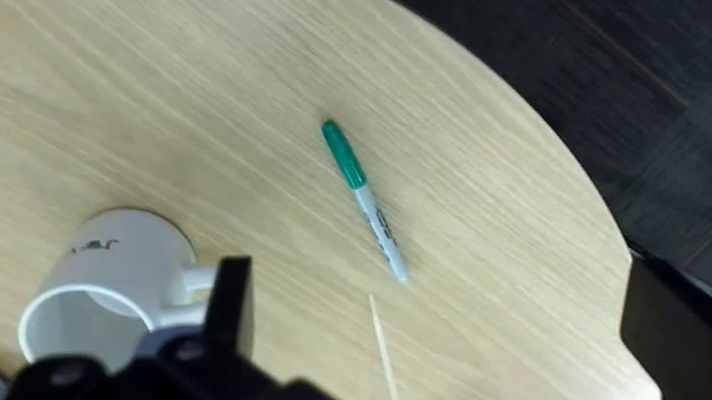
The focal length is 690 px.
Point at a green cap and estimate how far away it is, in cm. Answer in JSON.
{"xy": [341, 149], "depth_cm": 47.9}
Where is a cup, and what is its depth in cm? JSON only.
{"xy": [119, 285], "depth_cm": 42.1}
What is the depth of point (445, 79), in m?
0.464
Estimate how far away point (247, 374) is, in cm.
10.9
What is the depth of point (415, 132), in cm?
48.0
